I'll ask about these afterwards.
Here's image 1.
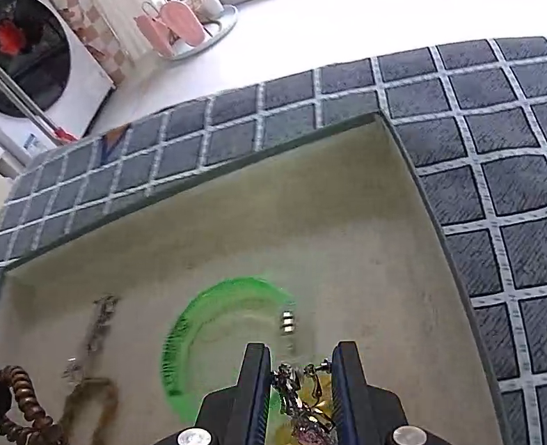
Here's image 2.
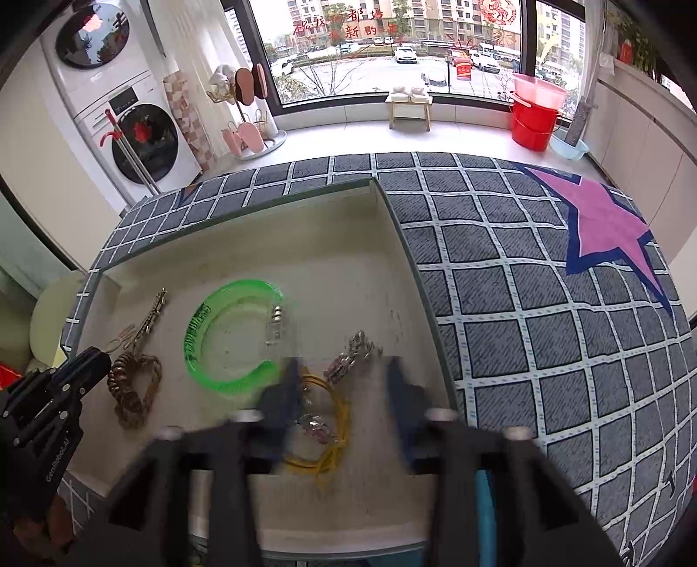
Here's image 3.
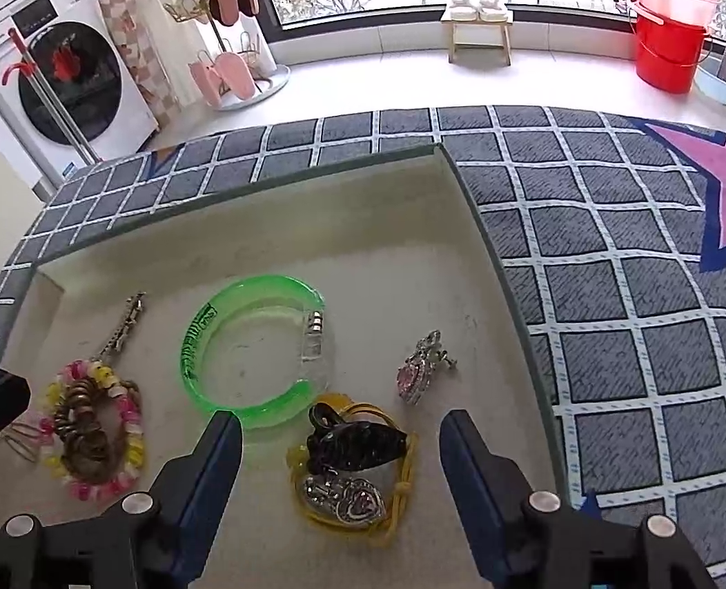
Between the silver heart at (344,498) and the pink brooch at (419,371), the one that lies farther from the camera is the pink brooch.
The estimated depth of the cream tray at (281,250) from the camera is 23.2 cm.
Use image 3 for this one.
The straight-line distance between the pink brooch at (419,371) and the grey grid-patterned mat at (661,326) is 12.1 cm.
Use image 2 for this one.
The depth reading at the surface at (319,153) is 134.5 cm.
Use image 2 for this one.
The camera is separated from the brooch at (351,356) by 14.1 cm.
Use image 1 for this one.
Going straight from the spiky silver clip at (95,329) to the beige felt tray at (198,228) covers 9.0 cm.
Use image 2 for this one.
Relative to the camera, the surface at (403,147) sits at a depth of 125.8 cm.
